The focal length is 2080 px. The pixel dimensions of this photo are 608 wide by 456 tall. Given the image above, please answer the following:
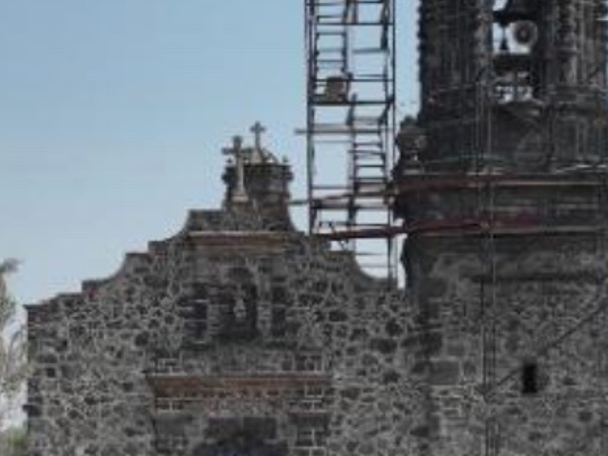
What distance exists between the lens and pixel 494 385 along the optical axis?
29.5 metres

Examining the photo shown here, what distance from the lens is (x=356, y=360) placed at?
96.8 ft

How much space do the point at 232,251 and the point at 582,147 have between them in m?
5.28

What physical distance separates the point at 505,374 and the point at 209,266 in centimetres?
448

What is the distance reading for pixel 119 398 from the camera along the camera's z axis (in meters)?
29.6

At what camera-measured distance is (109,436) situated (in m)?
29.6

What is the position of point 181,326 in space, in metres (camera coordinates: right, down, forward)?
(-1.74, 1.41, 29.58)

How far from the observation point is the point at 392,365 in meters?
29.5

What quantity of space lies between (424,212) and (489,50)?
99.5 inches

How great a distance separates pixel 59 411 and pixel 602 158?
8613 mm

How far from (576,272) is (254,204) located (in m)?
4.70

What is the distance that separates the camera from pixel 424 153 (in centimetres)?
3056

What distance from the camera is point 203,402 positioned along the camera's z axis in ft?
96.8

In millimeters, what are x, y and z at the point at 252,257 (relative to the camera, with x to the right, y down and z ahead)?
(-724, 418, 29544)

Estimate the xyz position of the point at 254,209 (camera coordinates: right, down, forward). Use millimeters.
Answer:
(-703, -263, 29616)

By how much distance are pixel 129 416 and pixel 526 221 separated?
20.7 ft

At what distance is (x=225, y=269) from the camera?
29619mm

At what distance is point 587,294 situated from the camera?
97.5ft
